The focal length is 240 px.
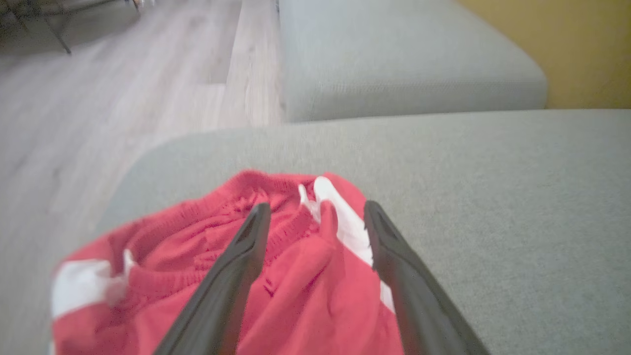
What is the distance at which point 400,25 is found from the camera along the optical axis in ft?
1.73

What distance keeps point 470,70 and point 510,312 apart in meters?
0.46

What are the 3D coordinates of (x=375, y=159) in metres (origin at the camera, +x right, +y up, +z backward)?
(0.064, 0.019, -0.261)

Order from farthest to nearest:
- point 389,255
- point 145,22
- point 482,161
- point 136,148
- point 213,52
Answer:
point 145,22
point 213,52
point 136,148
point 482,161
point 389,255

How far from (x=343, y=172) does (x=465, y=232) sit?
0.12 meters

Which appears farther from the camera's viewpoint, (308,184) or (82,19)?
(82,19)

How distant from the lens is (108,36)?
131.7cm

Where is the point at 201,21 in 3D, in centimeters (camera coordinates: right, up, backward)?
(-69.1, 94.3, -147.0)

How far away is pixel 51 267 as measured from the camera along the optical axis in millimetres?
548

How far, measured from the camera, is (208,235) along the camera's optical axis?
18.2 centimetres

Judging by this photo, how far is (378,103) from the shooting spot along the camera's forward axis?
46.0cm

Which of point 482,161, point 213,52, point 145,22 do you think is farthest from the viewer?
point 145,22

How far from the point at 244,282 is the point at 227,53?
1.39 meters

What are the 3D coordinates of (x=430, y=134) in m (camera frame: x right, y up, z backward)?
(0.137, 0.051, -0.290)

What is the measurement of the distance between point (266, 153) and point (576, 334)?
0.981 ft

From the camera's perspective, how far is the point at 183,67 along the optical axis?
112.5cm

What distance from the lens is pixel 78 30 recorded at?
1370 mm

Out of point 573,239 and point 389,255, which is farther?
point 573,239

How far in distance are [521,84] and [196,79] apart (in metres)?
1.13

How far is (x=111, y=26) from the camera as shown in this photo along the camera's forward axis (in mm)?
1406

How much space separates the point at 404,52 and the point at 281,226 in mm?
460

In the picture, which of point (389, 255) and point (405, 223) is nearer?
point (389, 255)

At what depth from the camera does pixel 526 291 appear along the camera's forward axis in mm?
171
